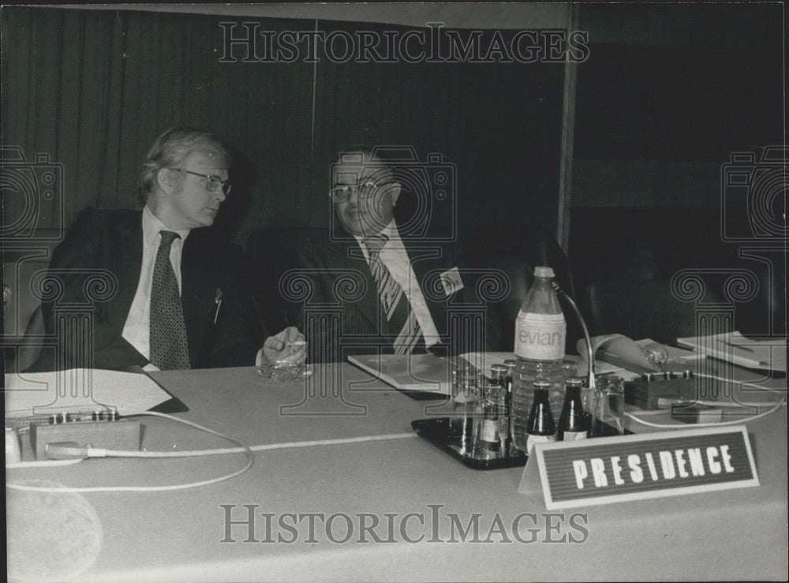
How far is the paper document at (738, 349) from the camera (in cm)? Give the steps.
Endpoints: (676, 340), (786, 356)
Real size ≈ 25.9 cm
Size in pixels = sqrt((786 - 676)^2 + (356 - 340)^2) = 111 px
Focal length ≈ 770 px
Distance = focal length * real size / size in pixels = 770 * 25.9 / 111 = 179.7 cm
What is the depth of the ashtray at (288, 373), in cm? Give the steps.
Endpoints: (258, 373), (313, 370)
Real size ≈ 11.2 cm
Size in pixels = sqrt((313 - 258)^2 + (373 - 370)^2) = 55 px
Distance = focal length * real size / size in pixels = 770 * 11.2 / 55 = 156.8 cm
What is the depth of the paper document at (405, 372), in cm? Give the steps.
Endpoints: (347, 360), (450, 369)
Real size ≈ 21.2 cm
Size in pixels = sqrt((450 - 347)^2 + (369 - 360)^2) = 103 px
Distance = focal length * real size / size in pixels = 770 * 21.2 / 103 = 158.5 cm
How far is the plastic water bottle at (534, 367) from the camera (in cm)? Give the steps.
Endpoints: (534, 268), (525, 451)
Real size ≈ 28.0 cm
Size in pixels = sqrt((534 - 525)^2 + (451 - 268)^2) = 183 px
Distance = focal length * real size / size in pixels = 770 * 28.0 / 183 = 117.8 cm
